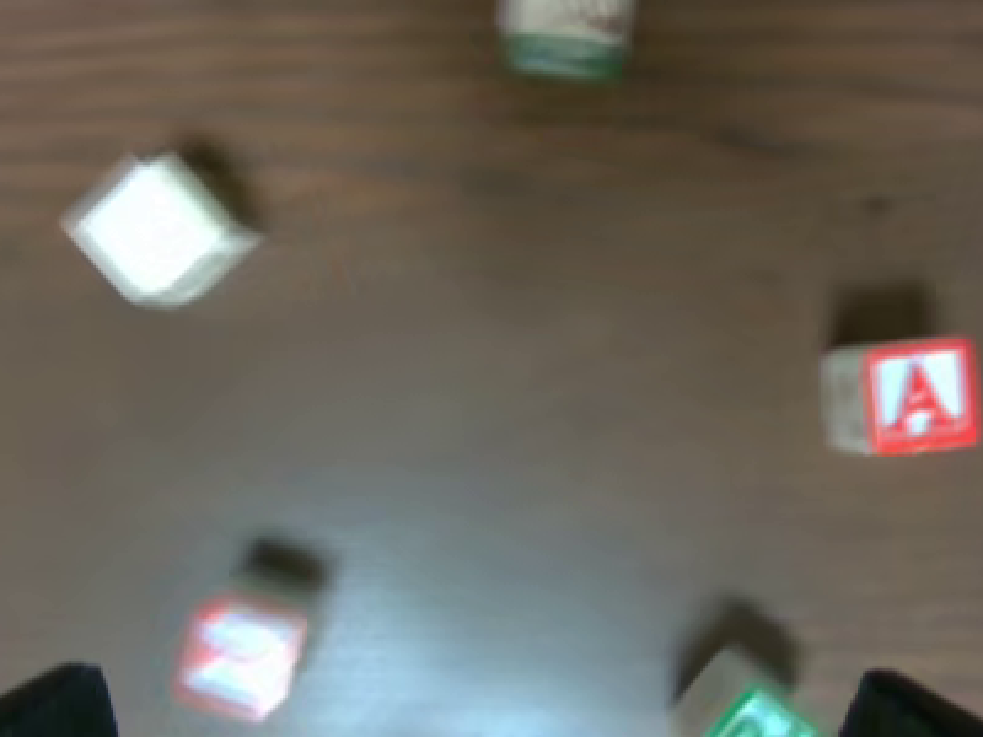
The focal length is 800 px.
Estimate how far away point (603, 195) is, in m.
0.248
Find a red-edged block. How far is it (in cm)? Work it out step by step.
Pixel: (244, 649)
Edge pixels: (186, 640), (294, 673)
Span in the image = √((294 - 186)² + (673 - 640)²) = 113 px
True span ≈ 3.3 cm
Distance from the camera = focal length · true span / span in the image = 800 · 3.3 / 113 = 23.4 cm
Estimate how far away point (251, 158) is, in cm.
25.2
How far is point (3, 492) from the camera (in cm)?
26.7
